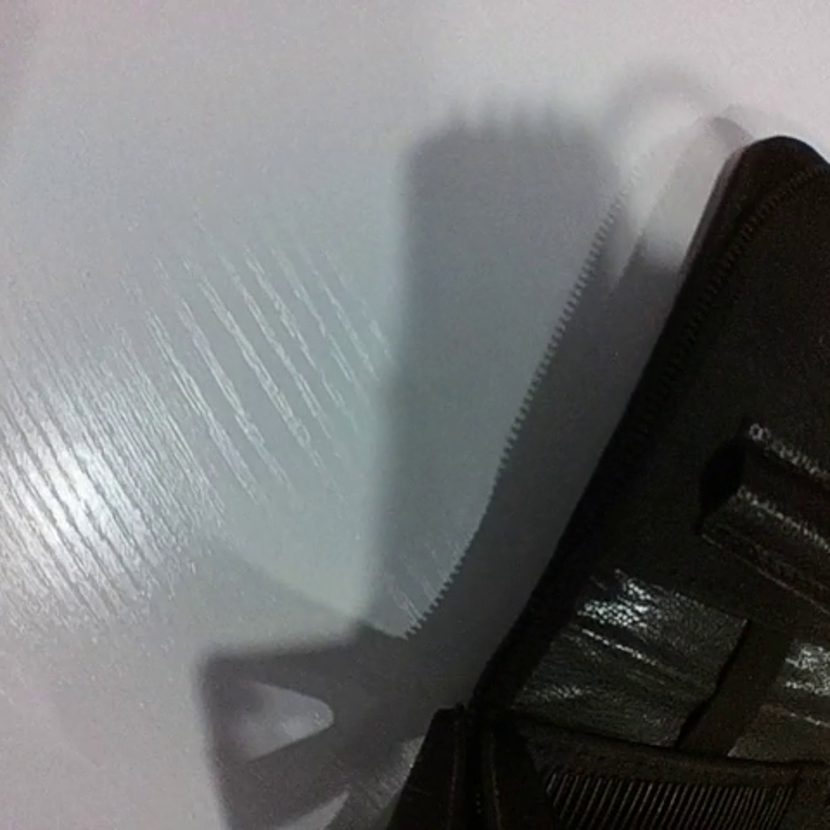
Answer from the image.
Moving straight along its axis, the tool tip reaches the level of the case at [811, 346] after 3.1 centimetres.
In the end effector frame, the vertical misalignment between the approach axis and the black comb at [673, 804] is 2.6 centimetres down.
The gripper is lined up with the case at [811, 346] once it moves 6.5 centimetres right and 6.0 centimetres up.
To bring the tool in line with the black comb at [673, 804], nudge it right.
